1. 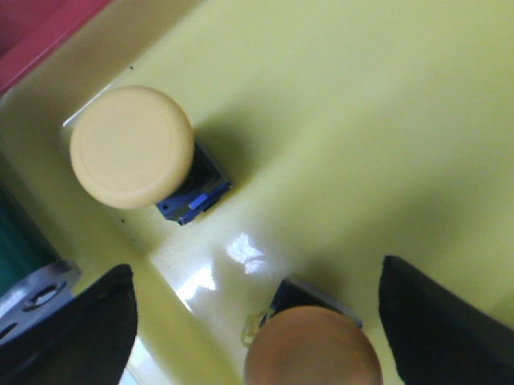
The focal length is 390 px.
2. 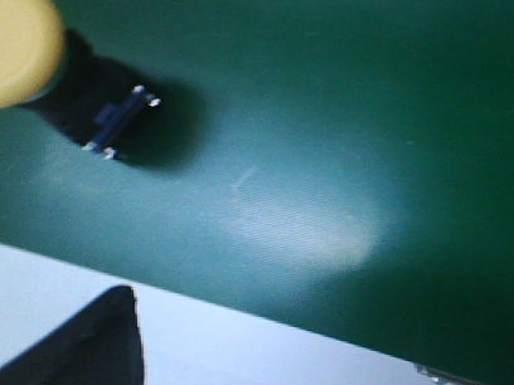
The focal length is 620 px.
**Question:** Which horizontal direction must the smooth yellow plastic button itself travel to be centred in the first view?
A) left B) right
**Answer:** B

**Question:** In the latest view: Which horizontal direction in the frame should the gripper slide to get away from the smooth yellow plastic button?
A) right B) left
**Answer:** A

